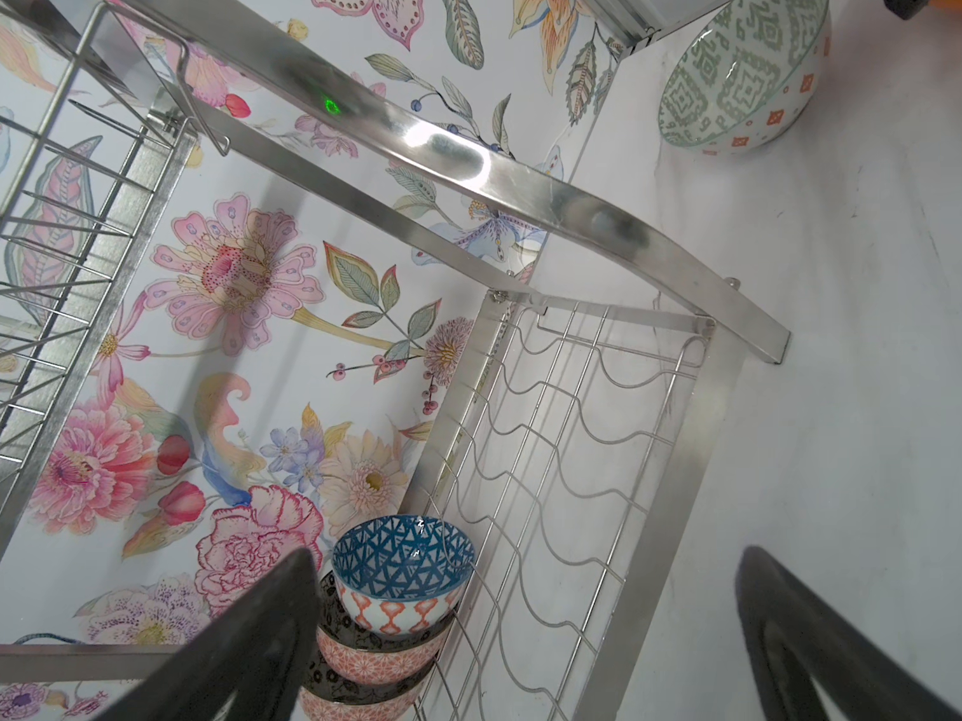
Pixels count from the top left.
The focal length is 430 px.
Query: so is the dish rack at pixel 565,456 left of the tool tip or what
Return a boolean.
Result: false
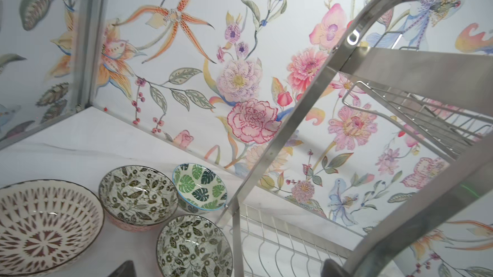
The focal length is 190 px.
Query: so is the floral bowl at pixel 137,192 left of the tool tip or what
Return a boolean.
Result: true
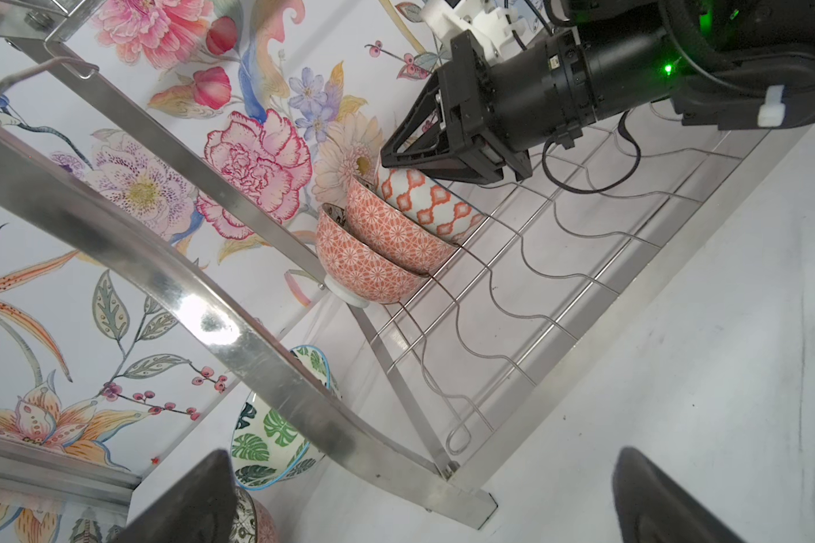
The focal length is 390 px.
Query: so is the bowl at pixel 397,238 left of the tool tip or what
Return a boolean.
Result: true
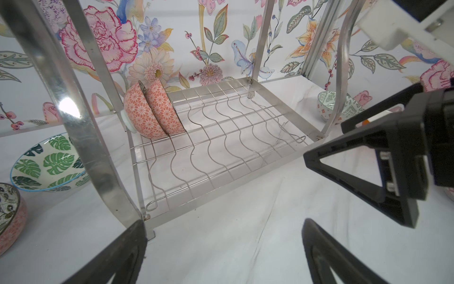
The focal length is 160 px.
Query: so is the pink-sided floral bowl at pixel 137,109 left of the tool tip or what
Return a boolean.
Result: true
